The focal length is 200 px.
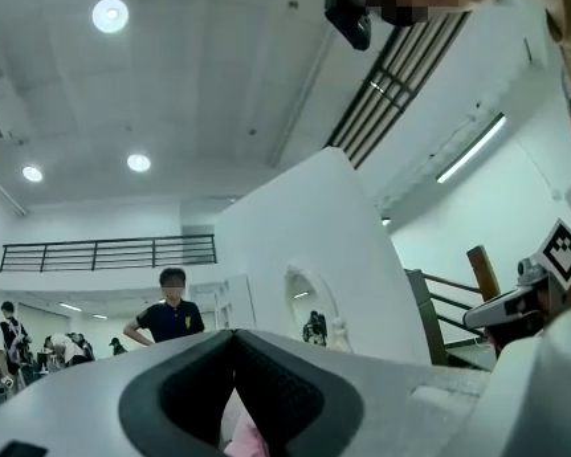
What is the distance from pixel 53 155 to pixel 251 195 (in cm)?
489.7

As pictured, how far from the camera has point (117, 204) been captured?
3.88m

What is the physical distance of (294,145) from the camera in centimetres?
544.9

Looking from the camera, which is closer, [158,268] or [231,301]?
[231,301]

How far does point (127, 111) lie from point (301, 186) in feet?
13.75

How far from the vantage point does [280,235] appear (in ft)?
5.56

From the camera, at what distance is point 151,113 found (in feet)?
10.65

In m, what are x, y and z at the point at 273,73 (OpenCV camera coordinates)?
(-0.095, -3.349, 3.741)

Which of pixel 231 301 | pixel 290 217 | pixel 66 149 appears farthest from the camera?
pixel 66 149

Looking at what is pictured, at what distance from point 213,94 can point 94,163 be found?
329.3 cm

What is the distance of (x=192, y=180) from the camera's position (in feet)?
16.36

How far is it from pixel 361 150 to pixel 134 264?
4.71m

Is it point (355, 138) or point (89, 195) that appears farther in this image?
point (89, 195)

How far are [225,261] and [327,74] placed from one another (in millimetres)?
4648

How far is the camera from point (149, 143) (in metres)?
3.71

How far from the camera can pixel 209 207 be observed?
5266 millimetres

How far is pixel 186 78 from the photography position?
3.08 metres

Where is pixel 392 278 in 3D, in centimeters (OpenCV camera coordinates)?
(45.0, 20.4, 81.2)

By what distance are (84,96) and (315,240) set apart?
15.724ft

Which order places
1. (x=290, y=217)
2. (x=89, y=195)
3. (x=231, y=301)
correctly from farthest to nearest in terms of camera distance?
(x=89, y=195) > (x=231, y=301) > (x=290, y=217)

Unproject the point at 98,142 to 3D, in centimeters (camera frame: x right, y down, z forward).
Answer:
(-399.4, -198.7, 298.2)

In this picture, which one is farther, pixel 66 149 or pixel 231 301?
pixel 66 149

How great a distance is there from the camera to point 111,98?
8.365 ft
